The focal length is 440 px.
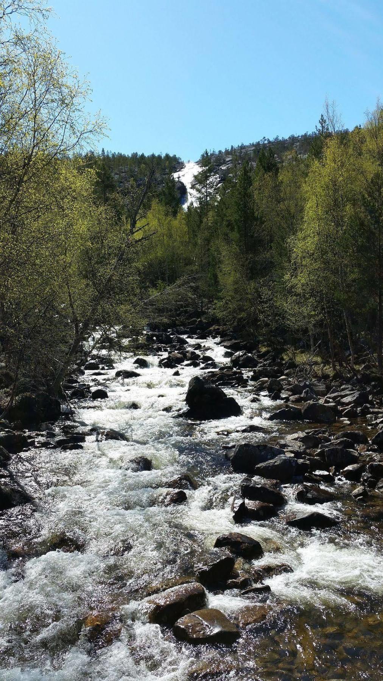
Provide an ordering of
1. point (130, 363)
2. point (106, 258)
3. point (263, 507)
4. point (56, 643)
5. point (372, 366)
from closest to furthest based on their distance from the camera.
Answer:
point (56, 643) < point (263, 507) < point (106, 258) < point (372, 366) < point (130, 363)

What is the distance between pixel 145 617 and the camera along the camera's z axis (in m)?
6.77

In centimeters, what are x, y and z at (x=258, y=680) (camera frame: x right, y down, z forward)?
(83, 424, 554)

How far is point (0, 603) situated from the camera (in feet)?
23.7

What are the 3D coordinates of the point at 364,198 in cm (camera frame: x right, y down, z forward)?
(762, -624, 1953)

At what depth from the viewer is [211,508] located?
34.6 feet

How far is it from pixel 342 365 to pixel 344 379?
84 cm

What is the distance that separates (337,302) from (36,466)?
1565cm

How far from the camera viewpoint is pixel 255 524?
9.66 metres

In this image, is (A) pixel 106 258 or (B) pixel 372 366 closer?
(A) pixel 106 258

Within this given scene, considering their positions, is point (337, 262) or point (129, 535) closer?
point (129, 535)

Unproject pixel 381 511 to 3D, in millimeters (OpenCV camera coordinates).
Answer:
(4235, 3812, 9898)

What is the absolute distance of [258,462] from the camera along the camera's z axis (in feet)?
41.5

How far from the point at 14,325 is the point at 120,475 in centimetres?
511

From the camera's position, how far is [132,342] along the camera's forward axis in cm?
2142

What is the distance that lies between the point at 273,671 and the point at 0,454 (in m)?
10.2

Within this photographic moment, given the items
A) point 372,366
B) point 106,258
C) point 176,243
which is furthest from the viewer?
point 176,243

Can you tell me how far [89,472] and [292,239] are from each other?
17371 mm

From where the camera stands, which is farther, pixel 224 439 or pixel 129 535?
pixel 224 439

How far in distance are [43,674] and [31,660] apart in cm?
35

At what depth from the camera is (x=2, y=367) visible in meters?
14.0

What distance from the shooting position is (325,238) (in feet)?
68.6

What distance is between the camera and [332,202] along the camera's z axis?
21.0 meters
